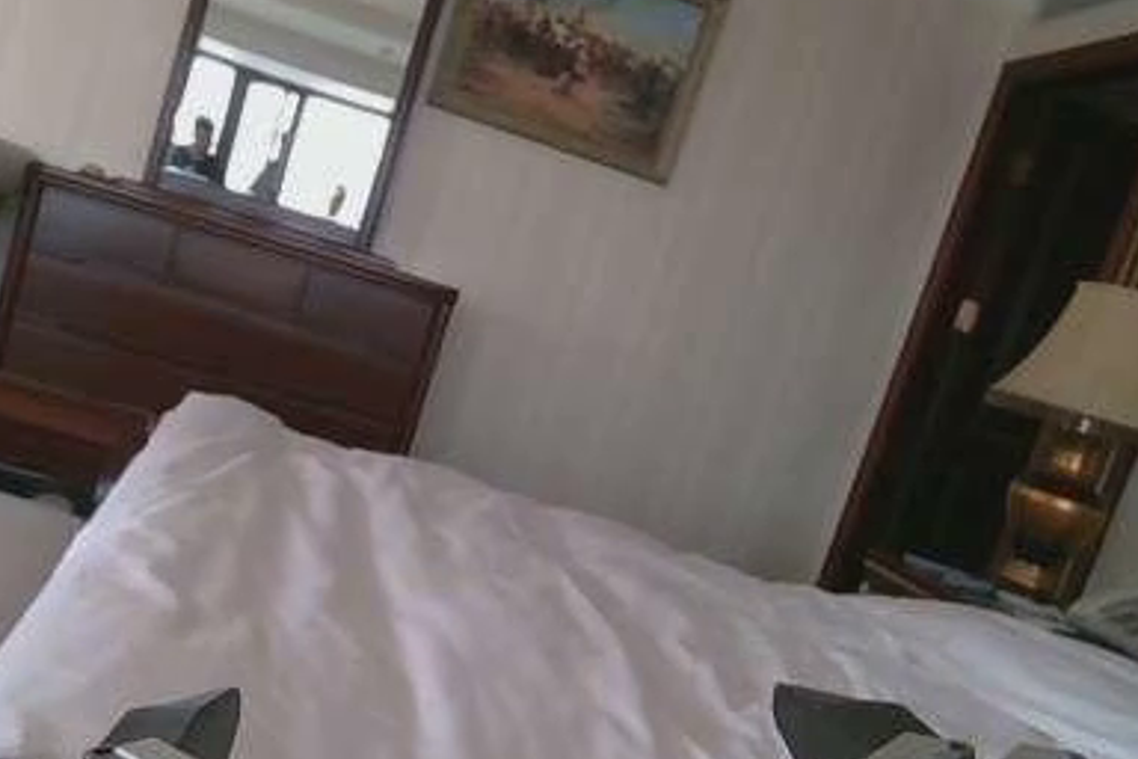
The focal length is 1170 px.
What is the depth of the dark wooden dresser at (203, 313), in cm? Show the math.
Physical size: about 112.3 cm
Edges: (6, 264), (432, 370)
Size in pixels = sqrt((432 - 6)^2 + (370 - 264)^2) = 439 px
Depth = focal length * physical size / size in pixels = 1170 * 112.3 / 439 = 299.3 cm
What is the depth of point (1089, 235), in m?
3.506
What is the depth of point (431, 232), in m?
3.575
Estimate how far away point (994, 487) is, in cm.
371.6
